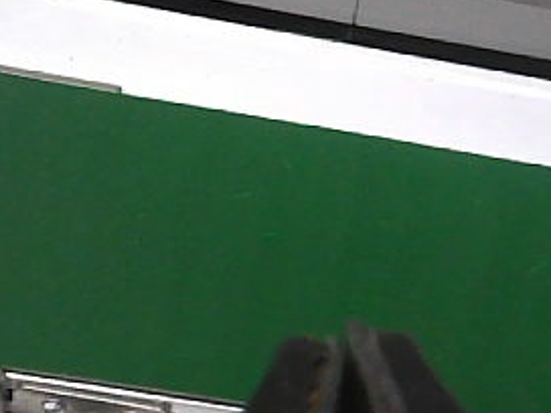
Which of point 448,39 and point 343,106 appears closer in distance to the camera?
point 343,106

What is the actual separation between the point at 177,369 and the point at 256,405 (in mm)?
236

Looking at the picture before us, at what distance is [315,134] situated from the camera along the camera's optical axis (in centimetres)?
42.6

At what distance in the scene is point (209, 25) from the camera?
1.988ft

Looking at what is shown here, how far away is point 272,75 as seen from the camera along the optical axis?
1.888 feet

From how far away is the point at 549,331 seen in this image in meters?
0.359

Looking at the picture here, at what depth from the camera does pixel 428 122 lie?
561 millimetres

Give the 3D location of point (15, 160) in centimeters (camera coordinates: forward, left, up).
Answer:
(39.3, 10.1, 1.8)

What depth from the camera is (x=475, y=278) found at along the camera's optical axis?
375 mm

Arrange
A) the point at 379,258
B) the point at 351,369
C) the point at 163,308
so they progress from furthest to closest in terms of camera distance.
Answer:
the point at 379,258 → the point at 163,308 → the point at 351,369

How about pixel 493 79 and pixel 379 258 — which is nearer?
pixel 379 258

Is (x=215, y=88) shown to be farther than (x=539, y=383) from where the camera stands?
Yes

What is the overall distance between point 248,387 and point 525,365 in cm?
9.8

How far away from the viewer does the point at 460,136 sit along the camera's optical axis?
21.87 inches

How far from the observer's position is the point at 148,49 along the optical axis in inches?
22.83

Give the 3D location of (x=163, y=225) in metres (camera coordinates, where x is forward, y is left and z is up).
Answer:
(0.377, 0.042, -0.007)

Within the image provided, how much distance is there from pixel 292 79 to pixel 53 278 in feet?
0.852

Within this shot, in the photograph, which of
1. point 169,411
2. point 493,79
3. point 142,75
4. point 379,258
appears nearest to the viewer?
point 169,411

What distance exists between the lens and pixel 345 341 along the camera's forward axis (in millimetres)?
124

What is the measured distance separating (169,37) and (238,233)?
244mm

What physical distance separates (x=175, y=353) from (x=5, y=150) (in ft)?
0.391

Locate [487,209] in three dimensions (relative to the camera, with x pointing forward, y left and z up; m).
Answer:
(0.404, -0.087, -0.001)

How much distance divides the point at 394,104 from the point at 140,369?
0.289m
